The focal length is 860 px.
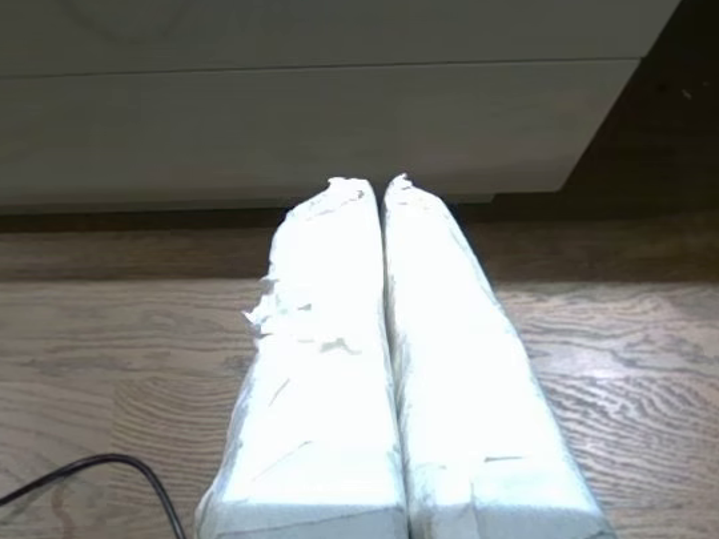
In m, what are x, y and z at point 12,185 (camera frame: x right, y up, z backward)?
(-0.319, 0.077, -0.774)

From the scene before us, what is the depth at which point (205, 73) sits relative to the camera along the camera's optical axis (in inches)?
23.39

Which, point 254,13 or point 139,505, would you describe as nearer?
point 254,13

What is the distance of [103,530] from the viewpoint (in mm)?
821

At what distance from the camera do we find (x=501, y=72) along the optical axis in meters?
0.608

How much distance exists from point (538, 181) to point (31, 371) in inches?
21.08

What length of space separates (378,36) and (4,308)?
0.541 meters

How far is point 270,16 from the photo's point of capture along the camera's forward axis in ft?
1.757

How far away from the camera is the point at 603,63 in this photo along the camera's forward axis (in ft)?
1.974

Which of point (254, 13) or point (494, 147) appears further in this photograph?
point (494, 147)

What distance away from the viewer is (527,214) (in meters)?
0.923

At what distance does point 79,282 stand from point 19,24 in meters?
0.412

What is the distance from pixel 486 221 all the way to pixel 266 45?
414 mm

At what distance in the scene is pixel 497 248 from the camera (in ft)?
2.985

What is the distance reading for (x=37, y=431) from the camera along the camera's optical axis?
849mm

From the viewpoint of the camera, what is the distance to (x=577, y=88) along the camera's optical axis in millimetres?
635

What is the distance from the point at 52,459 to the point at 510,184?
0.518 metres

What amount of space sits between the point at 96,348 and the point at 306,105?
383mm

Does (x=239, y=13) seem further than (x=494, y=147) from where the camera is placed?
No

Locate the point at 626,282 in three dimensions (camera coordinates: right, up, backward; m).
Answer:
(0.270, -0.013, -0.903)

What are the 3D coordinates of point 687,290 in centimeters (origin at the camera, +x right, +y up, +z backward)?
(33.0, -2.1, -90.2)
